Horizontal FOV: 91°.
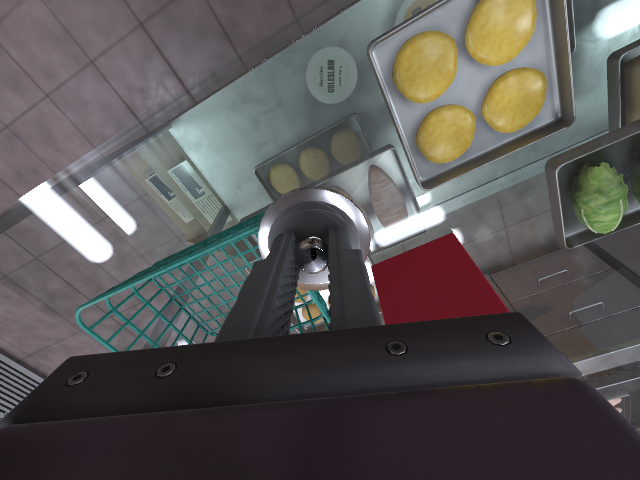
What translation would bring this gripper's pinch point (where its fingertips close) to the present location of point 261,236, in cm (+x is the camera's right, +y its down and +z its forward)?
(-3.1, -0.7, 0.1)

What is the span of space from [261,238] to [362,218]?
0.06 meters

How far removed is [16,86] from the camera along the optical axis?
4.706 ft

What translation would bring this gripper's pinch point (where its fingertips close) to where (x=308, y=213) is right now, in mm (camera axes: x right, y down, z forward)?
(-3, -20, -8)

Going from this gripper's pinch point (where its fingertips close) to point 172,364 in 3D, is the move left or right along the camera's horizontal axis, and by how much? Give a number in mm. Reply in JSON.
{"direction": "left", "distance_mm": 29}

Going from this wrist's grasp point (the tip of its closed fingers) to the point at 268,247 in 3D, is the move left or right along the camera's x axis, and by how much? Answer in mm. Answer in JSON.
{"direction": "left", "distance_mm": 27}

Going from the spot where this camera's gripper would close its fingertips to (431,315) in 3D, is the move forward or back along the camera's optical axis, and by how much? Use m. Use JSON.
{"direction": "forward", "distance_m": 0.067}

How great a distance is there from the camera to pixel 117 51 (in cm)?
136.7

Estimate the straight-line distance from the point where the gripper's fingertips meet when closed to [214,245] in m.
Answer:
0.09

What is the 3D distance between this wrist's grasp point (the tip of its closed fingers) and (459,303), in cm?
13.7

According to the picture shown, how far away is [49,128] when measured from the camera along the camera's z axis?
1.53m

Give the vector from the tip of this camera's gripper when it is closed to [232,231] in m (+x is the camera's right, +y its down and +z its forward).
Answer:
(-0.067, -0.012, 0.069)

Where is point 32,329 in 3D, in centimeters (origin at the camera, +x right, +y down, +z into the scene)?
(-208.2, 64.8, 228.3)

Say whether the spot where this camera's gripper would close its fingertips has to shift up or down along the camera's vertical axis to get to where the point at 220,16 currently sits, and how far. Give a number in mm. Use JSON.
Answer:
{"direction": "up", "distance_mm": 931}

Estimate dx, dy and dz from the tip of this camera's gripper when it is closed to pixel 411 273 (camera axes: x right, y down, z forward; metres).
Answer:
(0.090, 0.027, 0.113)

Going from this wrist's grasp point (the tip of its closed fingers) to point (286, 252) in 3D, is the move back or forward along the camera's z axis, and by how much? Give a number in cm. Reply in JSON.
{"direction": "back", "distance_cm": 3.2}

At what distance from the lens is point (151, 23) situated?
1.31 m

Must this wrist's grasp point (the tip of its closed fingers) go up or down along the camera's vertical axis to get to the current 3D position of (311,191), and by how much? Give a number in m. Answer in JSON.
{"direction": "up", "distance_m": 0.032}

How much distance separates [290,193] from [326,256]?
0.04 meters

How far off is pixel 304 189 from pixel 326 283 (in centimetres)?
6.1
